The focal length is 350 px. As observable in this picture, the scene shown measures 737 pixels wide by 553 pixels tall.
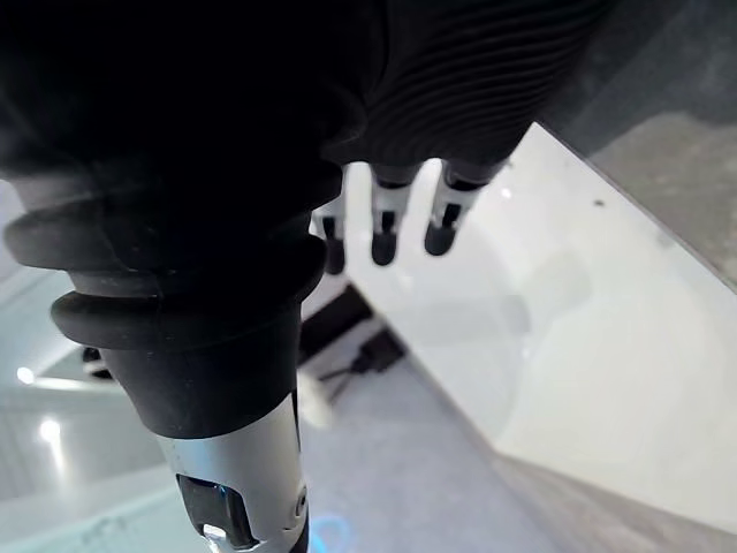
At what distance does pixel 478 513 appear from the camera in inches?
16.27

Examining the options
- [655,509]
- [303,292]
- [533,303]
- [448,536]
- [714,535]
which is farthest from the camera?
[448,536]

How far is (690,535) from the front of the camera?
0.168 m

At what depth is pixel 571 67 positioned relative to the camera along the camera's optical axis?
0.061 m

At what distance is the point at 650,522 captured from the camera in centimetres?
18.7

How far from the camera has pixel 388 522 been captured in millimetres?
422

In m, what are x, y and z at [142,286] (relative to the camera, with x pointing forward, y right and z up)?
(0.052, -0.033, 0.001)

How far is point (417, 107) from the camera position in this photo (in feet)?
0.231

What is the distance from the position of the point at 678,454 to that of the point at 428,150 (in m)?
0.211

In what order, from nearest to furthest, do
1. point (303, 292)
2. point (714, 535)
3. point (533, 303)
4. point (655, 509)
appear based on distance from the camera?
point (303, 292), point (714, 535), point (655, 509), point (533, 303)

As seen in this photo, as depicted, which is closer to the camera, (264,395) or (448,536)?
(264,395)

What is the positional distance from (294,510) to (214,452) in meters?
0.032

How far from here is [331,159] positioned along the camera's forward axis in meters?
0.072

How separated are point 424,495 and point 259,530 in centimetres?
40.8

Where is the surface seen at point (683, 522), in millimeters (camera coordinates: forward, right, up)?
(174, 165, -119)

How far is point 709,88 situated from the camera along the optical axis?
0.104 meters

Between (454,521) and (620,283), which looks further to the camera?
(454,521)

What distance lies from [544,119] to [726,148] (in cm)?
5.5

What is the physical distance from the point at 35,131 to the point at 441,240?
5.16 inches

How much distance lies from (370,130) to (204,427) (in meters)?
0.070

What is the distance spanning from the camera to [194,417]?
67mm

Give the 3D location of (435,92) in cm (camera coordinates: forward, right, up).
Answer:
(6.7, 1.4, 3.8)

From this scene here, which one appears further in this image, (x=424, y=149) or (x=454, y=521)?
(x=454, y=521)
